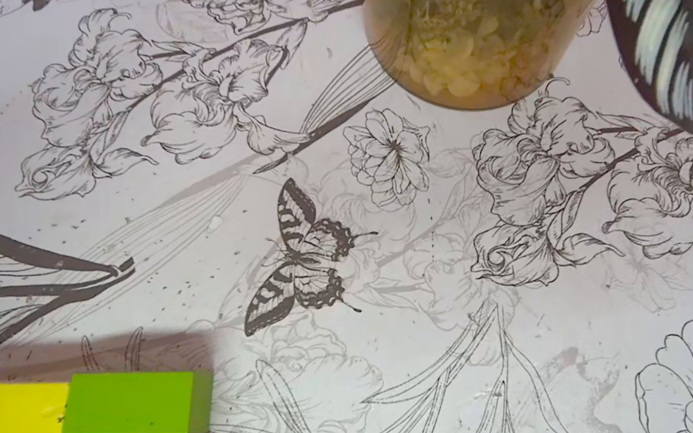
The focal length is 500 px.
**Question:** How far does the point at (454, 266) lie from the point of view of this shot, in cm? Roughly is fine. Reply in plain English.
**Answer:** Looking through the camera, the point at (454, 266) is about 29 centimeters away.

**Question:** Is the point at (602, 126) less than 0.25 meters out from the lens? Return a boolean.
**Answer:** False

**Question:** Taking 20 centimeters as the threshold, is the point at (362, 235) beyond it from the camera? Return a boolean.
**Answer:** True

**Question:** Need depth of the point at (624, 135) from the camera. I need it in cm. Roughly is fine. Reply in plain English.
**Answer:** Measured from the camera, the point at (624, 135) is 31 centimeters away.

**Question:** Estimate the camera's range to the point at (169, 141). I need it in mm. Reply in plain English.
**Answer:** The point at (169, 141) has a depth from the camera of 338 millimeters.

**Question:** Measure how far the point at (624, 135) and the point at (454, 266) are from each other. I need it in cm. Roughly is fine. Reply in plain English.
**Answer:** The point at (624, 135) and the point at (454, 266) sit about 14 centimeters from each other.

